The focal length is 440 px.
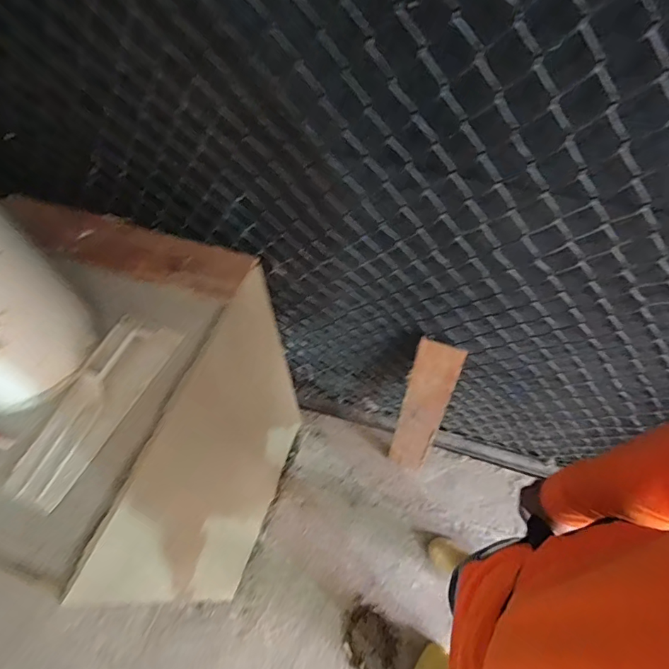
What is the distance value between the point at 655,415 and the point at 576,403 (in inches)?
6.41

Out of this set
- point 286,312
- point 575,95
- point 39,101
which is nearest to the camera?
point 575,95

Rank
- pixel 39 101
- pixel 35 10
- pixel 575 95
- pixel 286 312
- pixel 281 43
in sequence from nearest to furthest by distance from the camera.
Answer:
pixel 575 95 < pixel 281 43 < pixel 35 10 < pixel 39 101 < pixel 286 312

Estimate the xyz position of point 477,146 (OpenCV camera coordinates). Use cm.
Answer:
(19.9, -26.2, 61.3)

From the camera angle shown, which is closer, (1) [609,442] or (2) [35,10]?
(2) [35,10]

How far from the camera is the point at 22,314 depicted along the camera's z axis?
553 mm

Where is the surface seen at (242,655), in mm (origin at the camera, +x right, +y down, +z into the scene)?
(-240, 836, 1148)

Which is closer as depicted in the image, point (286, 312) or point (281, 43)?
point (281, 43)

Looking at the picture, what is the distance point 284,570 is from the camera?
1.28 meters

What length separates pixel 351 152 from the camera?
2.270 feet

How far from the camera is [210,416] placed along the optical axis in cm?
89.4

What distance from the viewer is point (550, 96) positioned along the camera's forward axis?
532 millimetres

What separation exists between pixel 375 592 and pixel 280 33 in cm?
129.1

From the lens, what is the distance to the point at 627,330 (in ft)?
2.75

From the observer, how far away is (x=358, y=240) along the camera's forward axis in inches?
33.32

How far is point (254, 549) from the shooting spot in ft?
4.28

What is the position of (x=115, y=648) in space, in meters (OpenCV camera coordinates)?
(-0.580, 0.832, 1.167)

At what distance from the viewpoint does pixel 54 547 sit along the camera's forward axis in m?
0.55

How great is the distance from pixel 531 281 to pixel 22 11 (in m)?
0.92

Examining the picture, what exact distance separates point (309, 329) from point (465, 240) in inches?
21.84

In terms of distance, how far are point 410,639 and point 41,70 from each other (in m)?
1.47

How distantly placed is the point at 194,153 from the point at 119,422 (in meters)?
0.49

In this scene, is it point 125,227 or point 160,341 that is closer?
point 160,341
